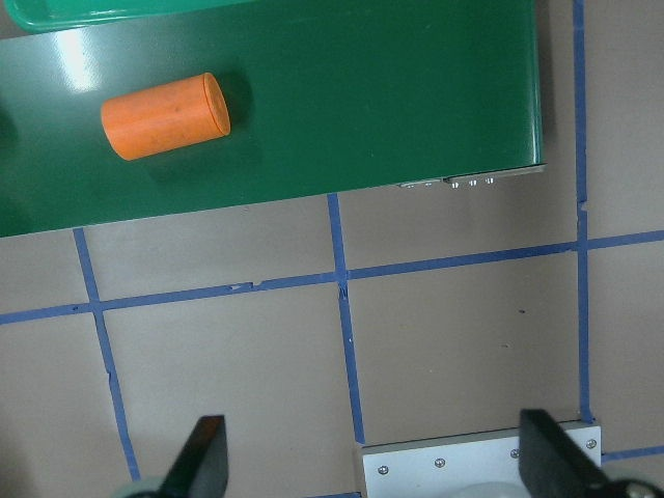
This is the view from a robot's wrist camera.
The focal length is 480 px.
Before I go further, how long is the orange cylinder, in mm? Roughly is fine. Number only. 89
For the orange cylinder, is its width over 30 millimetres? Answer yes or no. yes
